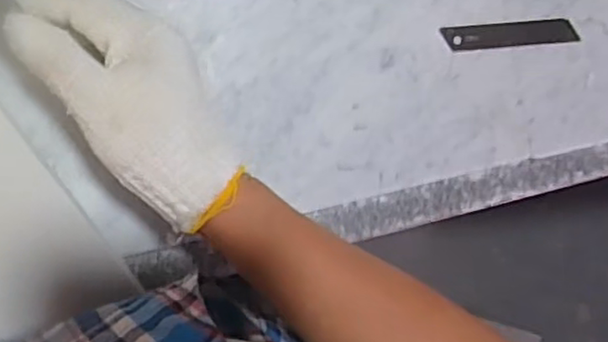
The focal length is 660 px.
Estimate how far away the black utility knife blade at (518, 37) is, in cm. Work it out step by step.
Edges: (444, 41), (576, 30)
Actual size: about 9.1 cm
Apparent size = sqrt((576 - 444)^2 + (41 - 30)^2) = 132 px
Distance from the camera = focal length * actual size / apparent size = 660 * 9.1 / 132 = 45.5 cm
